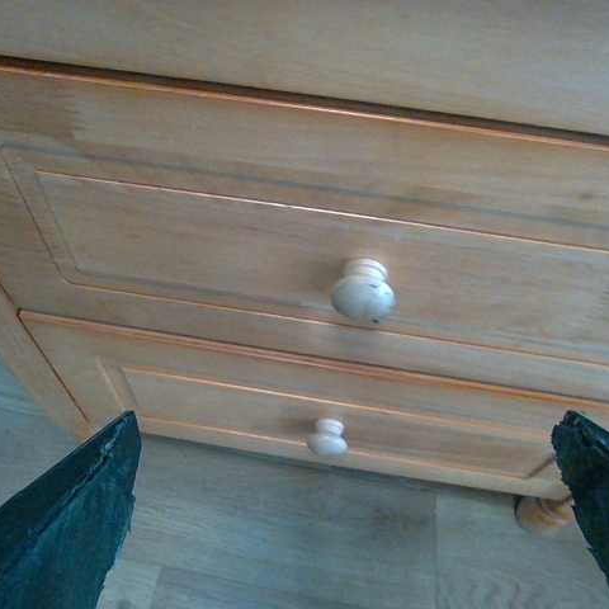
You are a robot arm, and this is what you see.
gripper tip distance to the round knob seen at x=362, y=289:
4 inches
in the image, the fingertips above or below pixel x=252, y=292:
below
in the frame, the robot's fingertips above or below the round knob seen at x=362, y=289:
below
